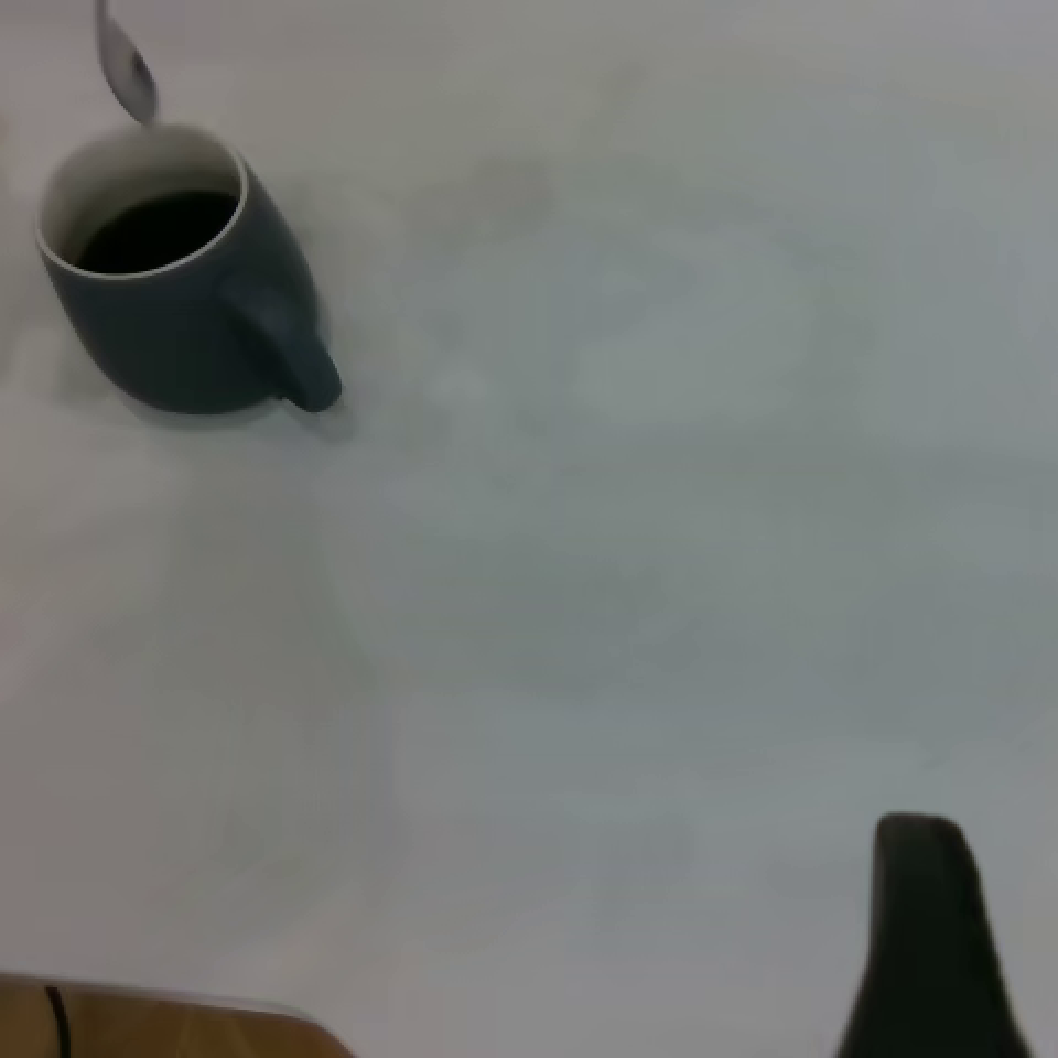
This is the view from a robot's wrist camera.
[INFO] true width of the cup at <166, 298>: 3.8 inches
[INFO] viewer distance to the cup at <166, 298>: 20.6 inches
